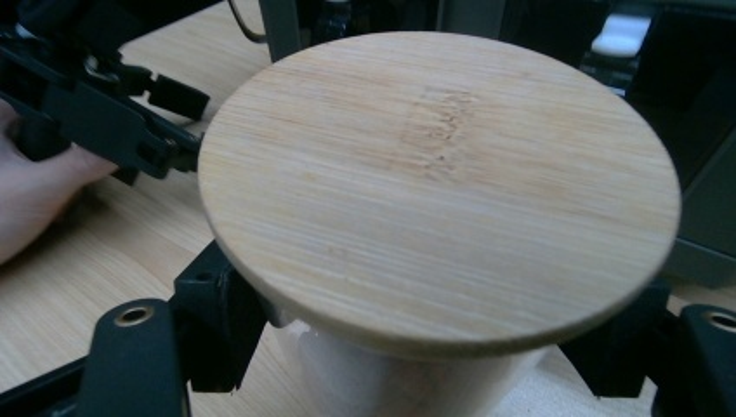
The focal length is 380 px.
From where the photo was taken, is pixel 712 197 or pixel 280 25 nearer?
pixel 712 197

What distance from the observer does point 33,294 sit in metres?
0.201

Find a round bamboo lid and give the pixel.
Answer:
(440, 174)

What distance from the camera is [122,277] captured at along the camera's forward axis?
0.676 feet

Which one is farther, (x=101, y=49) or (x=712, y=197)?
(x=101, y=49)

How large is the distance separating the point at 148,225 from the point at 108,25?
11.2cm

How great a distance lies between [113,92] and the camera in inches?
7.68

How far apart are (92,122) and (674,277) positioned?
0.298 m

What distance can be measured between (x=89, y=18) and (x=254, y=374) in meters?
0.185

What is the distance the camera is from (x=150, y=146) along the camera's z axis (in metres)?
0.189

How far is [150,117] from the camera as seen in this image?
0.192 meters

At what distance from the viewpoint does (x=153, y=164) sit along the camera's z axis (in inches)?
7.41

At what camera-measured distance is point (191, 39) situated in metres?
0.423

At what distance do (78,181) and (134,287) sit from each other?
63 mm

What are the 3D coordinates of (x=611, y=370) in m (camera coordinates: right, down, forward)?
(0.045, 0.029, 0.068)

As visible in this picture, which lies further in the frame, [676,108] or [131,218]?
[131,218]

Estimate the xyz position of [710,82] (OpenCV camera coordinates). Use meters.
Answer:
(0.107, -0.039, 0.116)

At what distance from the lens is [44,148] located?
0.196 meters
